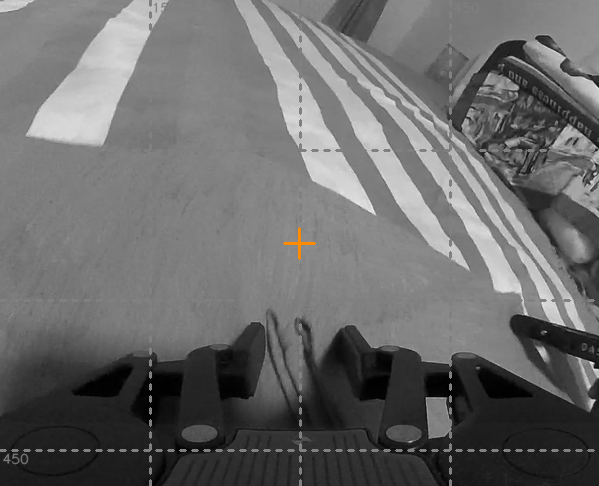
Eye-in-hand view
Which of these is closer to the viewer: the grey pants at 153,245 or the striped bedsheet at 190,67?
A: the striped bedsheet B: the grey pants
B

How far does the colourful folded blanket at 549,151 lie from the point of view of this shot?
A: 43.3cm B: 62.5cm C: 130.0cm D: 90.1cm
B

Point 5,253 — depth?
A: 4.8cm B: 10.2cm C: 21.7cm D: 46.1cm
B

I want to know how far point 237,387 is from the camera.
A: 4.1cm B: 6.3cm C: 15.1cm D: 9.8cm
D

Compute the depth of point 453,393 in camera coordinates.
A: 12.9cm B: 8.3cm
B

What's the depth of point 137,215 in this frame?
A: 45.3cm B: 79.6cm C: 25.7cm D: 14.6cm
D

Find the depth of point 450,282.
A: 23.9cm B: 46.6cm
A

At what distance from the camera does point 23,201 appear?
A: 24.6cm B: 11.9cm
B

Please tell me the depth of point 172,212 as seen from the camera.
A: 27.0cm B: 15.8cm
B

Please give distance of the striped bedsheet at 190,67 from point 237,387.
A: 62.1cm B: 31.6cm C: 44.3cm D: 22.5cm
B

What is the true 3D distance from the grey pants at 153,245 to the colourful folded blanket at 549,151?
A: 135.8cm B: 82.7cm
B

